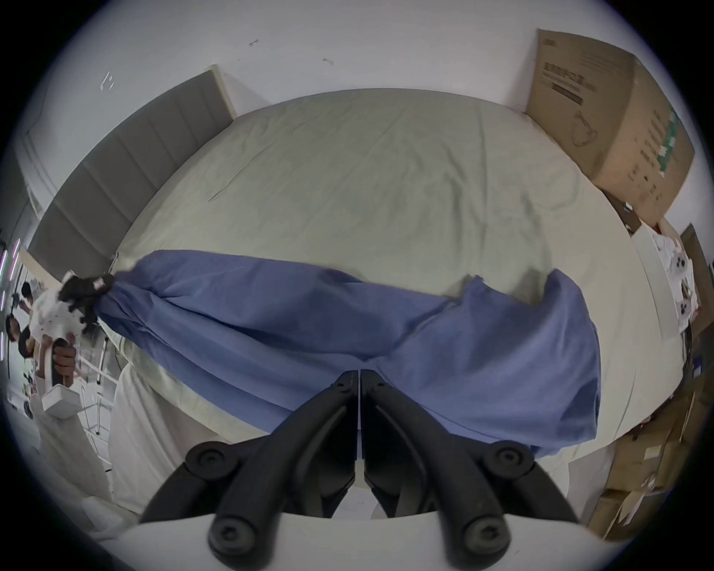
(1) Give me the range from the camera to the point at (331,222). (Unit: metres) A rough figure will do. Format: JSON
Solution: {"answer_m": 0.26}
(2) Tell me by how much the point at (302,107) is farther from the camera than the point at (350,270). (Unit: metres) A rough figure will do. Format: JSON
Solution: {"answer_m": 0.37}
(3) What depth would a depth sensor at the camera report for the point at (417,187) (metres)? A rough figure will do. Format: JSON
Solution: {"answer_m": 0.28}
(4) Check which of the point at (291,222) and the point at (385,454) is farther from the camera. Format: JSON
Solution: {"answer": "point at (291,222)"}
